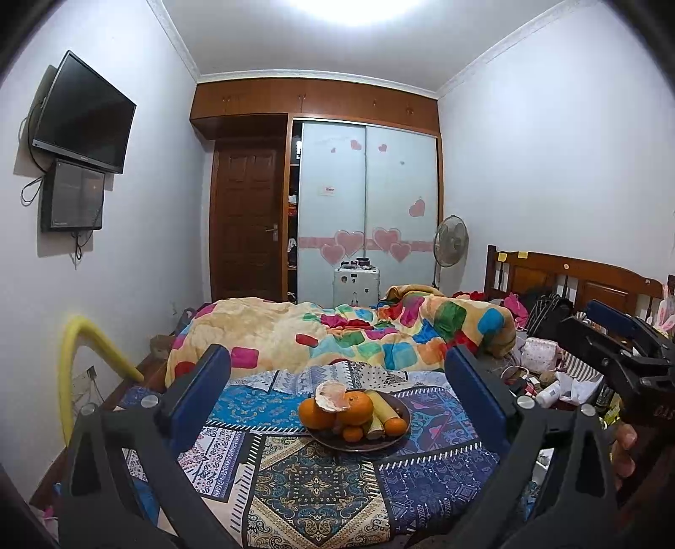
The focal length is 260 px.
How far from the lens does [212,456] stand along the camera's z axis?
305mm

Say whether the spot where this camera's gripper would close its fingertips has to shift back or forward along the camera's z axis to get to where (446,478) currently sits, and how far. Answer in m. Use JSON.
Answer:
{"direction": "forward", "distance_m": 0.137}

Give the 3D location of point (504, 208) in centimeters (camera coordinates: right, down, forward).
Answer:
(121.5, -46.6, 157.8)

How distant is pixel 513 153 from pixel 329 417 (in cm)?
193.6

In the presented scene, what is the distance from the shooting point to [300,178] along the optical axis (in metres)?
2.26

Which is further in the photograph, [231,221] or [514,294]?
[231,221]

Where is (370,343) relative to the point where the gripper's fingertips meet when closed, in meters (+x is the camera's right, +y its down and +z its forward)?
(0.116, 0.218, 0.772)

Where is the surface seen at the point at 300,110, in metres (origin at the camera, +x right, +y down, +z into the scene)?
(-0.362, -1.533, 2.103)

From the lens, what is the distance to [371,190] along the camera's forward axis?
235.2 centimetres

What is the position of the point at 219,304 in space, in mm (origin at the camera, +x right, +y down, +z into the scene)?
(-501, 133, 1005)

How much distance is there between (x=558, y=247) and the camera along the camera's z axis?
1.10m

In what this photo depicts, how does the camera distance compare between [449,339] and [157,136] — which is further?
[157,136]

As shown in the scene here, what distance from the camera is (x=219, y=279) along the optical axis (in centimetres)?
282.2

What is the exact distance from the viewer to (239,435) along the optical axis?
0.38m

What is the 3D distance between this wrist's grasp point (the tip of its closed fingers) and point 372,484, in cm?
31.0

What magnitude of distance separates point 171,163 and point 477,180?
2617 millimetres

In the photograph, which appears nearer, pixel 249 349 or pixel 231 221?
pixel 249 349

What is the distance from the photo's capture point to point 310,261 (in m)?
2.36

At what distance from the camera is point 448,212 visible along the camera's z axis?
2371mm

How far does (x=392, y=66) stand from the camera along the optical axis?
186.0 cm

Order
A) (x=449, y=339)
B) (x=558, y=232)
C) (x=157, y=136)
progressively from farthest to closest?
(x=157, y=136) > (x=558, y=232) > (x=449, y=339)

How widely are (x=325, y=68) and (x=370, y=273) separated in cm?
204.8

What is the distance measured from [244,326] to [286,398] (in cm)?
46.7

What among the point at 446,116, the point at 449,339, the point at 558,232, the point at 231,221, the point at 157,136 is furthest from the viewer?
the point at 231,221

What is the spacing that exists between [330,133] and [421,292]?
70.82 inches

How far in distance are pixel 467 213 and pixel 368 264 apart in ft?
3.31

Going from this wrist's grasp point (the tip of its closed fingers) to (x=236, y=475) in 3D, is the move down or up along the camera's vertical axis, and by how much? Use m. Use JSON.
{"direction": "down", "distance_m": 0.268}
